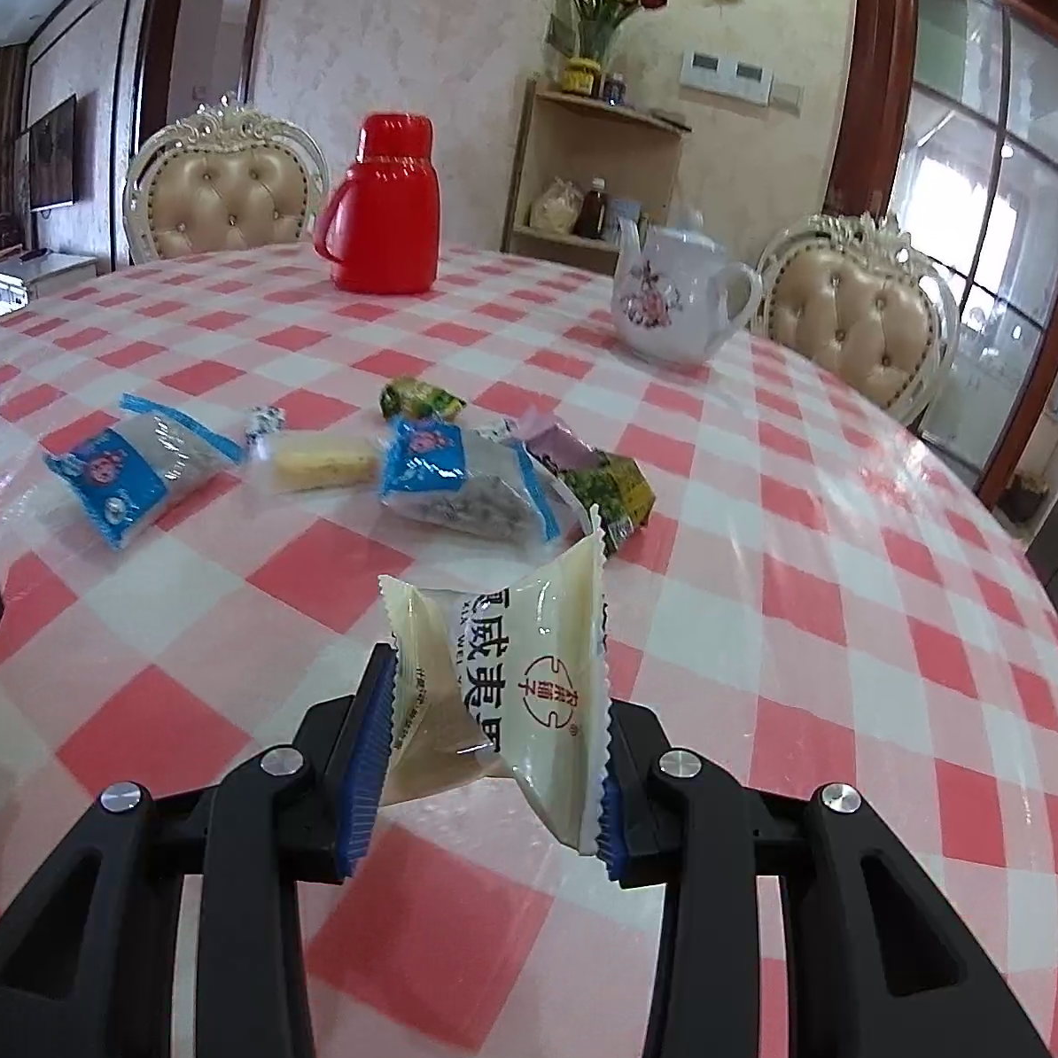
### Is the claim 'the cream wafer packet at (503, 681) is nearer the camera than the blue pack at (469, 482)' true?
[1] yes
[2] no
[1] yes

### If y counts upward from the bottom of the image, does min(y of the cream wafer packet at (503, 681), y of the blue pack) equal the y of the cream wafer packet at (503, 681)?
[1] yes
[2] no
[1] yes

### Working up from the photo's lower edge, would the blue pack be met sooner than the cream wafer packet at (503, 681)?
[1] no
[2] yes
[1] no

